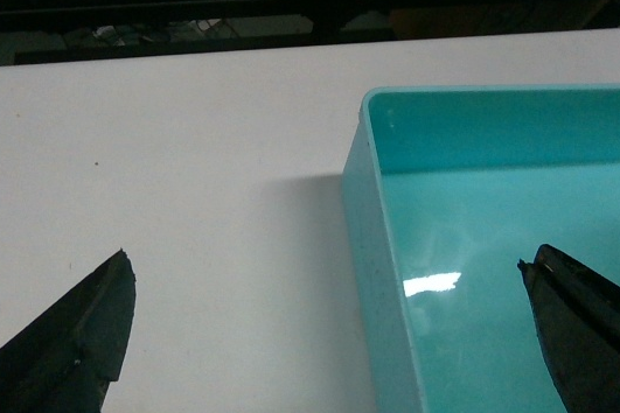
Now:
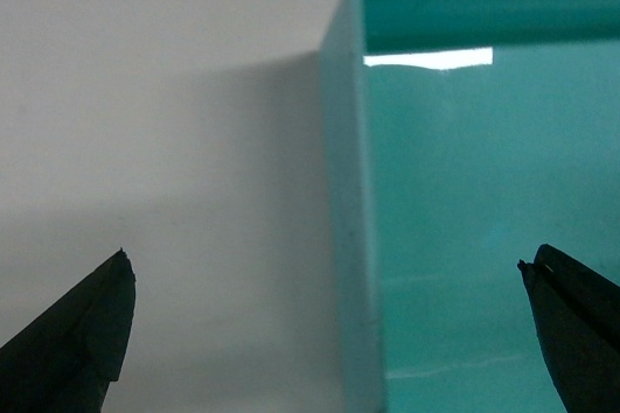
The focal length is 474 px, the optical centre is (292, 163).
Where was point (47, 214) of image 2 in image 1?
hidden
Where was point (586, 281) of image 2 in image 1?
on the gripper
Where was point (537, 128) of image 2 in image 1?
[467, 247]
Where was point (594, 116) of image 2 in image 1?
[508, 235]
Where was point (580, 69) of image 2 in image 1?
[489, 202]
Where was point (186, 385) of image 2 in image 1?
out of view
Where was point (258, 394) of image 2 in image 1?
out of view
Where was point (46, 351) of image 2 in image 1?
on the gripper
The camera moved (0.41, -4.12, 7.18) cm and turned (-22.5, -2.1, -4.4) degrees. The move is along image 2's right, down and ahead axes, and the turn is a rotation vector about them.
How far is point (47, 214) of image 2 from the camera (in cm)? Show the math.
Same point in image 1: hidden, so can't triangulate
Estimated depth ≈ 20.3 cm
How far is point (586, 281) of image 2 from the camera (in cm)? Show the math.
Same point in image 1: it moves with the camera, so can't triangulate
Estimated depth ≈ 9.0 cm
